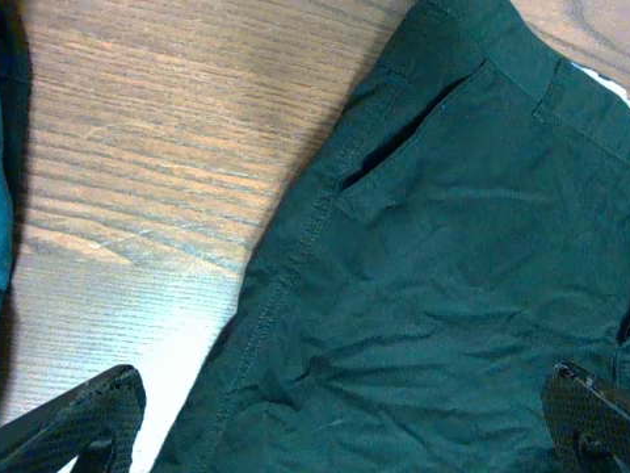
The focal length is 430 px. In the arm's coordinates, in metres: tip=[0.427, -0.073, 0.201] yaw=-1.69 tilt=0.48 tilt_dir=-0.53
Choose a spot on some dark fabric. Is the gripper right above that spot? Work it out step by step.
Dark fabric: at (452, 271)
Where the gripper would land: (285, 279)
Gap right in the image ≈ 0.126 m
Gap up in the image ≈ 0.004 m
Image right, in the arm's axes = (cos(yaw), sin(yaw)) = (cos(-1.69), sin(-1.69)) = (-0.119, -0.993)
Image up, in the arm's axes = (-sin(yaw), cos(yaw)) = (0.993, -0.119)
Move = gap right * image right + gap up * image up = 0.126 * (-0.119, -0.993) + 0.004 * (0.993, -0.119) = (-0.011, -0.126) m
Goal = tip + move = (0.427, -0.073) + (-0.011, -0.126) = (0.416, -0.199) m
Distance to move = sqrt((-0.011)^2 + (-0.126)^2) = 0.126 m
Lined up (within 0.02 m)? 0.126 >= 0.02, so no
